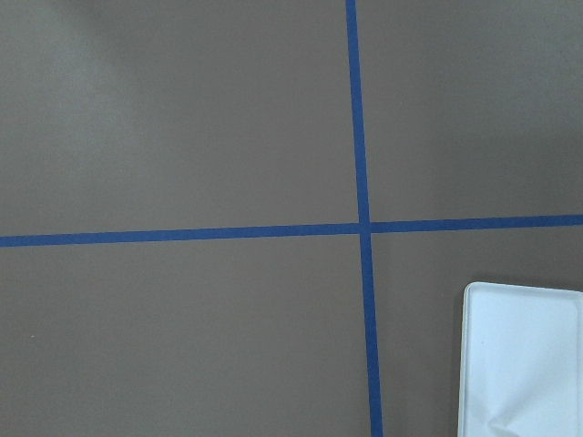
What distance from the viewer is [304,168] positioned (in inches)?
15.89

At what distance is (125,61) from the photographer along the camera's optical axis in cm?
43.1

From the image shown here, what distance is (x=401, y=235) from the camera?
0.390 m

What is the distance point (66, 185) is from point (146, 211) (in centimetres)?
8.5

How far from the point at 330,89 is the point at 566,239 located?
25.8 cm

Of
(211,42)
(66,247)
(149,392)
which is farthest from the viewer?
(211,42)

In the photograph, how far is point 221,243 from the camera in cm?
39.6

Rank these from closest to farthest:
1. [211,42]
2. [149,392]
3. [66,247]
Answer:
1. [149,392]
2. [66,247]
3. [211,42]

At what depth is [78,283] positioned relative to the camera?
1.303 feet

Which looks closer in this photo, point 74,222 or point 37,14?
point 74,222

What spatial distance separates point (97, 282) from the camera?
1.300 feet

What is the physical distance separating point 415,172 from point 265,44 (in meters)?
0.197

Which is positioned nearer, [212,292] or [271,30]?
[212,292]

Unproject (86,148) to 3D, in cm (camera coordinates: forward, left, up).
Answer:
(41.7, 20.3, 7.1)

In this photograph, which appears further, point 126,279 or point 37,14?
point 37,14

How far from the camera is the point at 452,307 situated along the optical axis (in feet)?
1.238

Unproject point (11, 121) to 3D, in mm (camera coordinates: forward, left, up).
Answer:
(426, 283, 101)

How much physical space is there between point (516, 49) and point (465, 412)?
1.127 feet

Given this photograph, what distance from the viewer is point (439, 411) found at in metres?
0.364

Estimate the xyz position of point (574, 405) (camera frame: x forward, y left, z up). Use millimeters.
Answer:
(356, -239, -157)

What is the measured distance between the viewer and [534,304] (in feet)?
1.218

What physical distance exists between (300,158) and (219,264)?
0.411 feet

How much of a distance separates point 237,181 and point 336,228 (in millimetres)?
104
